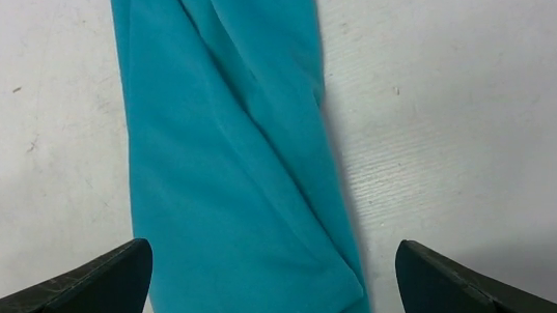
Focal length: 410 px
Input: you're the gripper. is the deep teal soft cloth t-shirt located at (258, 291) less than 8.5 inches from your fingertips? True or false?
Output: true
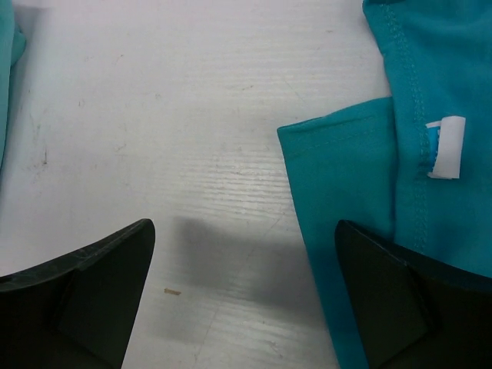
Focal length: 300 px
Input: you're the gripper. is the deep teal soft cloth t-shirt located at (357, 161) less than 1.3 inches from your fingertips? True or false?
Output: false
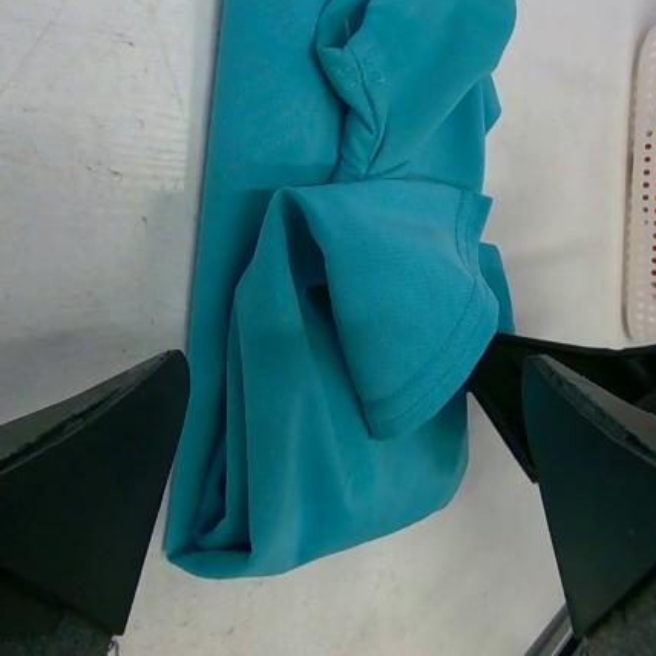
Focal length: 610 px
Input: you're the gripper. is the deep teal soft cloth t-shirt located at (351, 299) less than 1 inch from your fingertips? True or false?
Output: false
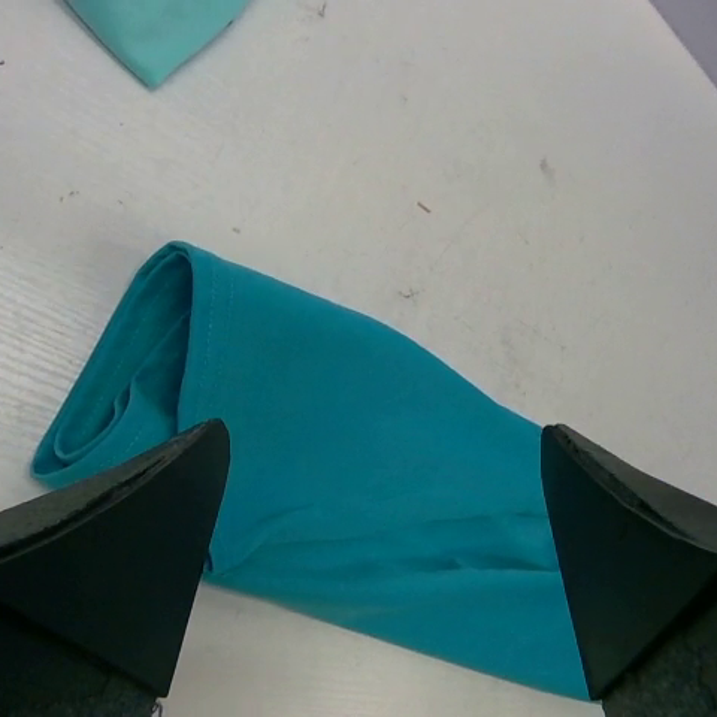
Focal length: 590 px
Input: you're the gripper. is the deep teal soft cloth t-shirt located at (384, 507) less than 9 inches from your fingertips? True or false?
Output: true
